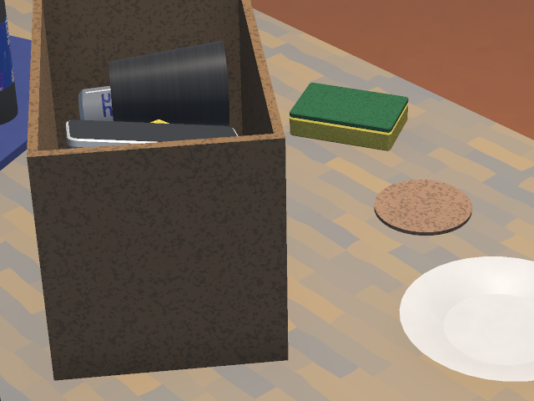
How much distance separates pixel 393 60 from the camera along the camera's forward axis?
3232 mm

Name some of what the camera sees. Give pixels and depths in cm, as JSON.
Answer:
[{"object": "sponge", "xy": [349, 116], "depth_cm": 157.1}, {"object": "cup", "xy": [173, 87], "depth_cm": 129.2}]

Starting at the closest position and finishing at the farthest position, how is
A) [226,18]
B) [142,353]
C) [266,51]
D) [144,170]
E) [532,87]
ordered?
[144,170], [142,353], [226,18], [266,51], [532,87]

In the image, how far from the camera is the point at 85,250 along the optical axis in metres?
1.189

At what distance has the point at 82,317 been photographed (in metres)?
1.223

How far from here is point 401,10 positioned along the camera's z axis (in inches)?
135.62

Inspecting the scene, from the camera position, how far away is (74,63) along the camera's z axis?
1423 mm

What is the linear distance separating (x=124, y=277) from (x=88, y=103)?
23.2cm

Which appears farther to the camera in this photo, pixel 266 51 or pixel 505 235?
pixel 266 51

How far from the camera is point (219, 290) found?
1225 mm

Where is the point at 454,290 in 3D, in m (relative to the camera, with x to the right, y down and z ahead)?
(0.169, 0.081, 1.339)

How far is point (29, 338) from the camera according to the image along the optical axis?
51.36 inches

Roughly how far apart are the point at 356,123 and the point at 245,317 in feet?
1.250

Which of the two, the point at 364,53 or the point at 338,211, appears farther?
the point at 364,53

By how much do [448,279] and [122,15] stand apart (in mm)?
393

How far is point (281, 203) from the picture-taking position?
118.6cm

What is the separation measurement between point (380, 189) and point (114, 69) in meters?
0.337

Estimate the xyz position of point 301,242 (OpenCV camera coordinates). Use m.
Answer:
(0.033, 0.040, 1.424)
